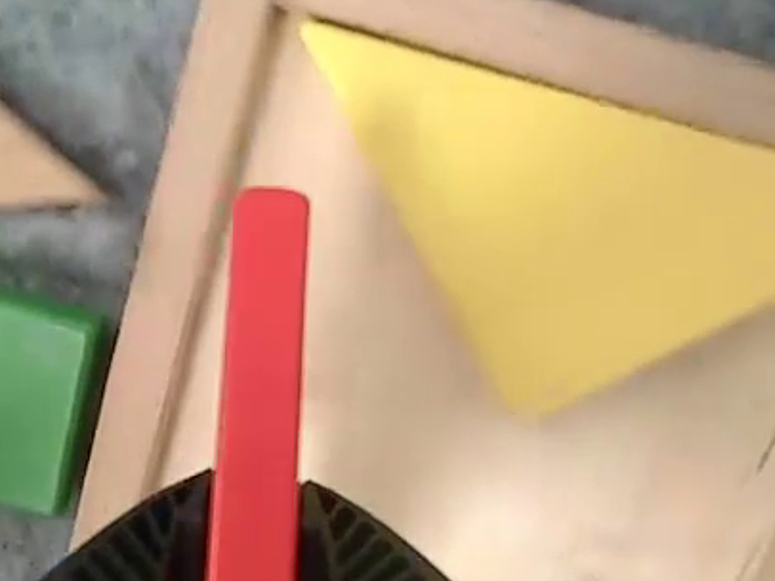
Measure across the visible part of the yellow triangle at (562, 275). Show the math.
Actual span ≈ 4.8 cm
Endpoints: (525, 409), (610, 106)
Apparent span = √((610 − 525)² + (409 − 106)²) = 315 px
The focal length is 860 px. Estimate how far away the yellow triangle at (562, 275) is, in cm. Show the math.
Distance = focal length × actual span / apparent span = 860 × 4.8 / 315 = 13.1 cm
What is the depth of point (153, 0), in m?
0.140
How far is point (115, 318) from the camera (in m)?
0.152
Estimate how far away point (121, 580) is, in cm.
10.2
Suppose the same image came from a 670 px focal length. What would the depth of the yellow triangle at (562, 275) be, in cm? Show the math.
Distance = focal length × actual span / apparent span = 670 × 4.8 / 315 = 10.2 cm
